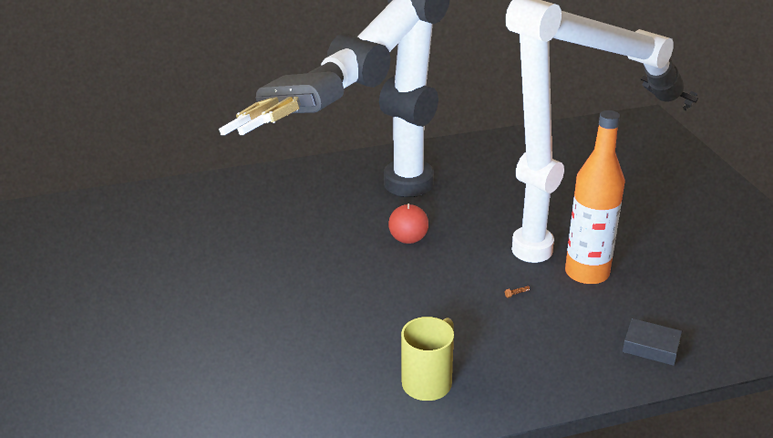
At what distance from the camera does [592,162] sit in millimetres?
1380

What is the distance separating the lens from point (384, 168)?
1.808m

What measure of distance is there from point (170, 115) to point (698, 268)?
2.421 metres

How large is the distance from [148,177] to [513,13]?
6.752ft

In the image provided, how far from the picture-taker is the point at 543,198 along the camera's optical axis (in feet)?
4.836

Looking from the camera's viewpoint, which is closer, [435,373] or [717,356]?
[435,373]

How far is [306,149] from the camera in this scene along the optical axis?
125.83 inches

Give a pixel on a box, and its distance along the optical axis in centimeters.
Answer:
[652, 341], 132.7 centimeters

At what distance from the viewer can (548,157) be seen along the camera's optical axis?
1426mm

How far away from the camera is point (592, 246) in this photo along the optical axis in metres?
1.440

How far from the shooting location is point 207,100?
11.596 ft

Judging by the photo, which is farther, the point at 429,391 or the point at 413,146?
the point at 413,146

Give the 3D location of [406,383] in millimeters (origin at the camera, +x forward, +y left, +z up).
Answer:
(1270, -28, -239)

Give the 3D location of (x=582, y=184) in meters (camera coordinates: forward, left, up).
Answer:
(1.395, -0.312, 0.055)

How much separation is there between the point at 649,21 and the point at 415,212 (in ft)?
9.908

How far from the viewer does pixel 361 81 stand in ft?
4.944

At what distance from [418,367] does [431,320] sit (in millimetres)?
76

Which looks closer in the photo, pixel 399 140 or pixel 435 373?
pixel 435 373
